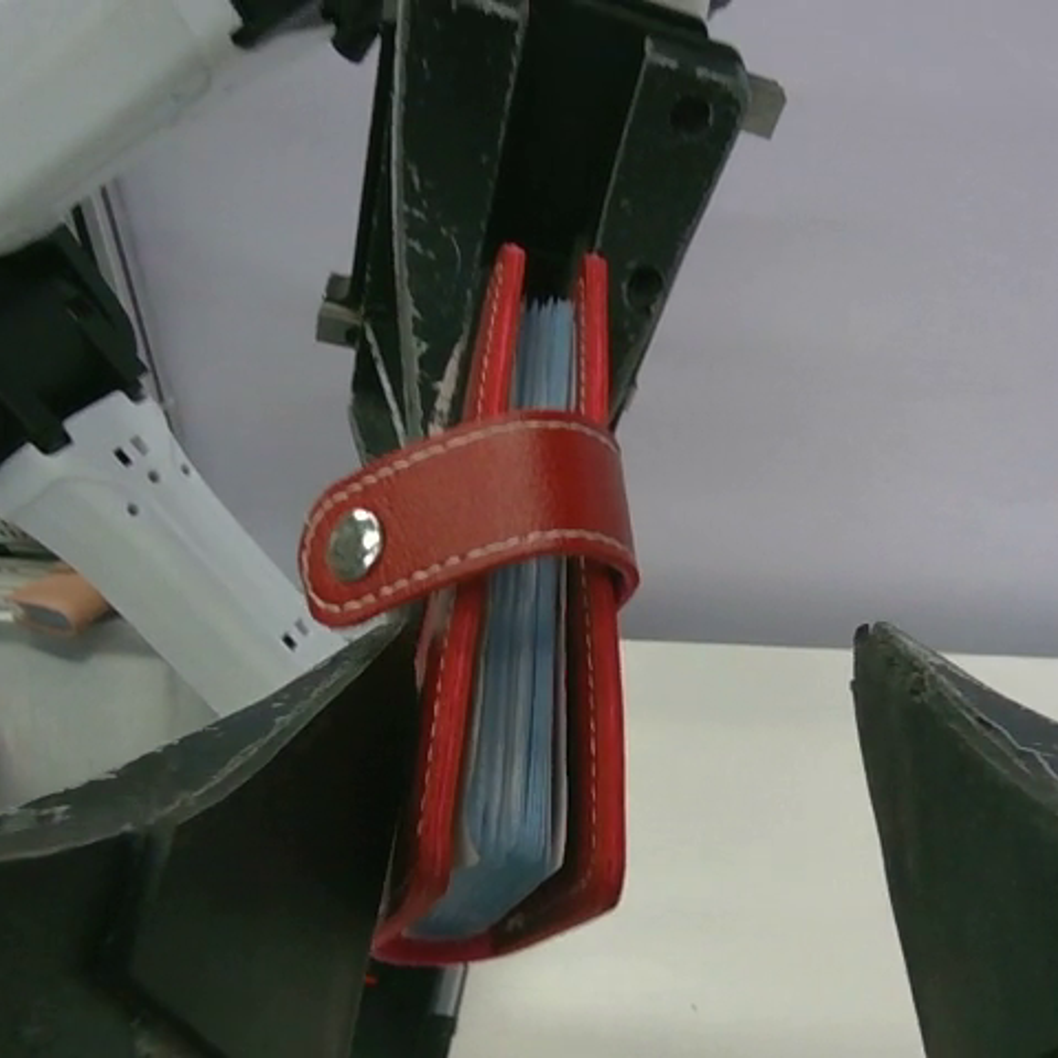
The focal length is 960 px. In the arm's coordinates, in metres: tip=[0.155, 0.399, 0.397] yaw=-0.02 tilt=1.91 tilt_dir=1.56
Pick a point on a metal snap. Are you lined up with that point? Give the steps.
Metal snap: pixel (355, 543)
Where the gripper would land if lowered straight down: below the image
Error right in the image ≈ -0.036 m
Error up in the image ≈ -0.015 m, ignoring height (the point only appears above the landing spot because of the viewpoint)
Image right, in the arm's axes = (cos(yaw), sin(yaw)) = (cos(-0.02), sin(-0.02)) = (1.000, -0.020)
Image up, in the arm's axes = (-sin(yaw), cos(yaw)) = (0.020, 1.000)
Move = error right · image right + error up · image up = -0.036 · (1.000, -0.020) + (-0.015) · (0.020, 1.000) = (-0.036, -0.014) m
Target = tip + move = (0.155, 0.399) + (-0.036, -0.014) = (0.119, 0.385) m
Distance to move = √((-0.036)² + (-0.014)²) = 0.039 m
Lined up (within 0.02 m)? 0.039 ≥ 0.02, so no
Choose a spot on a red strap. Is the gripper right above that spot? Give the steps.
Red strap: pixel (486, 525)
Where the gripper would land if lowered straight down: below the image
Error right in the image ≈ -0.019 m
Error up in the image ≈ -0.018 m, ignoring height (the point only appears above the landing spot because of the viewpoint)
Image right, in the arm's axes = (cos(yaw), sin(yaw)) = (cos(-0.02), sin(-0.02)) = (1.000, -0.020)
Image up, in the arm's axes = (-sin(yaw), cos(yaw)) = (0.020, 1.000)
Move = error right · image right + error up · image up = -0.019 · (1.000, -0.020) + (-0.018) · (0.020, 1.000) = (-0.019, -0.018) m
Target = tip + move = (0.155, 0.399) + (-0.019, -0.018) = (0.136, 0.381) m
Distance to move = √((-0.019)² + (-0.018)²) = 0.026 m
Lined up (within 0.02 m)? 0.026 ≥ 0.02, so no
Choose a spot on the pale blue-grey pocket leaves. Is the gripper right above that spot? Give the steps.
Pale blue-grey pocket leaves: pixel (534, 640)
Where the gripper would land if lowered straight down: below the image
Error right in the image ≈ -0.013 m
Error up in the image ≈ -0.023 m, ignoring height (the point only appears above the landing spot because of the viewpoint)
Image right, in the arm's axes = (cos(yaw), sin(yaw)) = (cos(-0.02), sin(-0.02)) = (1.000, -0.020)
Image up, in the arm's axes = (-sin(yaw), cos(yaw)) = (0.020, 1.000)
Move = error right · image right + error up · image up = -0.013 · (1.000, -0.020) + (-0.023) · (0.020, 1.000) = (-0.013, -0.023) m
Target = tip + move = (0.155, 0.399) + (-0.013, -0.023) = (0.142, 0.376) m
Distance to move = √((-0.013)² + (-0.023)²) = 0.026 m
Lined up (within 0.02 m)? 0.026 ≥ 0.02, so no
